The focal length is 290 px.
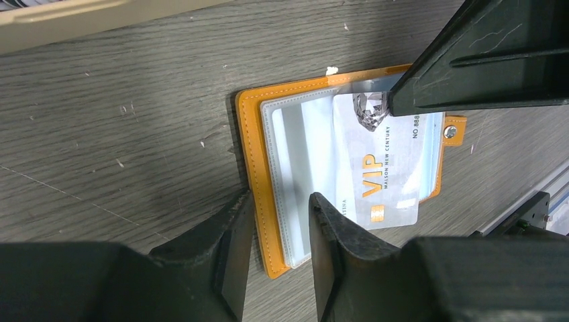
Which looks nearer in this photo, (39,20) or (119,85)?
(39,20)

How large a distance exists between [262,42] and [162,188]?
0.082 m

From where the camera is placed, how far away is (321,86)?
0.157 m

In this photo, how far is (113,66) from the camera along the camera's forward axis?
0.360ft

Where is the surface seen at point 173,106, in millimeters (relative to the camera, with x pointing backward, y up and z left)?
(-124, 24, 48)

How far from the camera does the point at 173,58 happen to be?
12.0 cm

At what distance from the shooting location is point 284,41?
14.5cm

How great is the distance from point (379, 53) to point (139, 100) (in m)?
0.142

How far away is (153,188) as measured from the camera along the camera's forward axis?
126 mm

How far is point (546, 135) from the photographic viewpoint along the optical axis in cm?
36.2

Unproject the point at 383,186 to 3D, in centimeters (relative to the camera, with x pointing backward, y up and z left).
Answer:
(-18.4, -1.5, -6.3)

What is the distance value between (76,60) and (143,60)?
0.073 ft

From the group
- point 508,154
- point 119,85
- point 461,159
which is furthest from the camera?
point 508,154

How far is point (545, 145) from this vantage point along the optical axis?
0.367 meters

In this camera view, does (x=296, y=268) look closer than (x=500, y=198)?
Yes

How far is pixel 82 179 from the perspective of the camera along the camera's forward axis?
0.111 metres

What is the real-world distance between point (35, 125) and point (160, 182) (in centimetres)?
4.7
